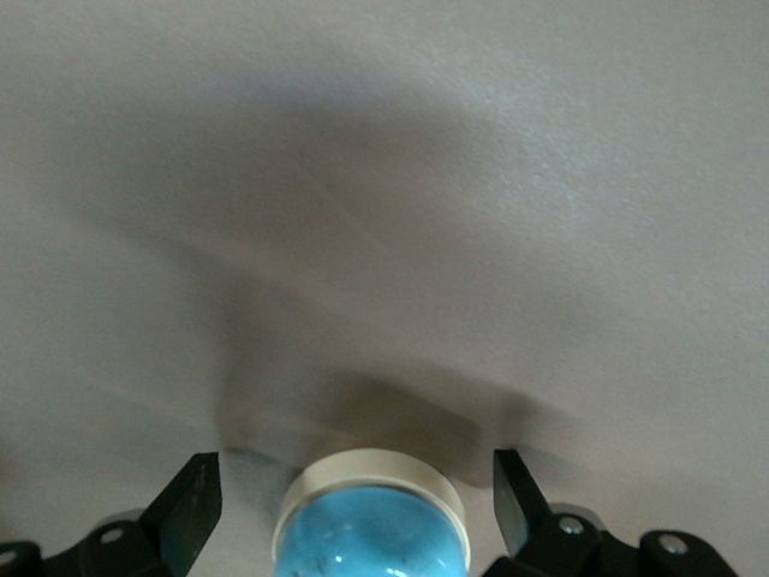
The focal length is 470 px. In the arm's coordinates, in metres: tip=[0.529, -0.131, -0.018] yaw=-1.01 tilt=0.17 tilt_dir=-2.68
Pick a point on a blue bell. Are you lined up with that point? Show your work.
Blue bell: at (371, 530)
Spot straight below the gripper: (356, 459)
Error right in the image ≈ 0.007 m
Error up in the image ≈ 0.003 m
Image right, in the arm's axes = (cos(yaw), sin(yaw)) = (cos(-1.01), sin(-1.01)) = (0.532, -0.847)
Image up, in the arm's axes = (-sin(yaw), cos(yaw)) = (0.847, 0.532)
Move = error right × image right + error up × image up = 0.007 × (0.532, -0.847) + 0.003 × (0.847, 0.532) = (0.006, -0.004) m
Target = tip + move = (0.529, -0.131) + (0.006, -0.004) = (0.535, -0.135) m
Length of the move = √(0.006² + (-0.004)²) = 0.007 m
Lined up (within 0.02 m)? 0.007 < 0.02, so yes
